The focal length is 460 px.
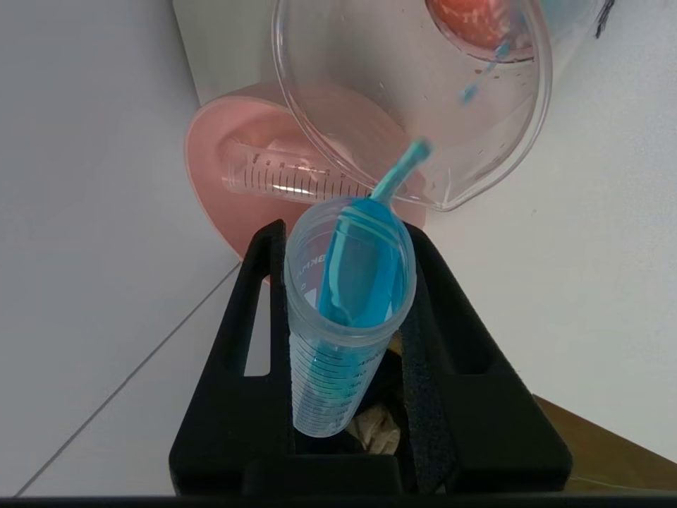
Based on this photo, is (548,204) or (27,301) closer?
(548,204)

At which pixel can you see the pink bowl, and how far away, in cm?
[215,156], 28.3 cm

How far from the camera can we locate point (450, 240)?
31.1 cm

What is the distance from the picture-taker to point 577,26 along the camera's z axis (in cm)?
19.1

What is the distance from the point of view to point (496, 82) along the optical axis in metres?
0.23

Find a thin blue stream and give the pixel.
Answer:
(402,168)

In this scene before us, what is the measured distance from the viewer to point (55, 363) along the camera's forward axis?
0.32 meters

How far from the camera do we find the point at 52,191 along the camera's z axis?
267 millimetres

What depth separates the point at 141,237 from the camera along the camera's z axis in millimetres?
346

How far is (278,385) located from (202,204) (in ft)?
0.79

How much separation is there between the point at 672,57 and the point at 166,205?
0.32 m

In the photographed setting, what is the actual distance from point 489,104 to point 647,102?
6.5cm

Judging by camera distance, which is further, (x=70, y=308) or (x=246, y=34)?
(x=70, y=308)

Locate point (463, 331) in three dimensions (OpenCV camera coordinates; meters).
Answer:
(0.023, 0.014, 0.086)

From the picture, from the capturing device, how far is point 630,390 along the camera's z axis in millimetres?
315

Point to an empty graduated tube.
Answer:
(292, 180)

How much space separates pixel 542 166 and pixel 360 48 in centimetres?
11.5

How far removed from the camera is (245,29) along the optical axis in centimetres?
27.7

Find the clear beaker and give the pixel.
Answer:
(490, 161)

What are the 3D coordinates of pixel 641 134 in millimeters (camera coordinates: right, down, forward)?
(131, -52, 206)

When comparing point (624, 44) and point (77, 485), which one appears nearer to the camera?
point (624, 44)
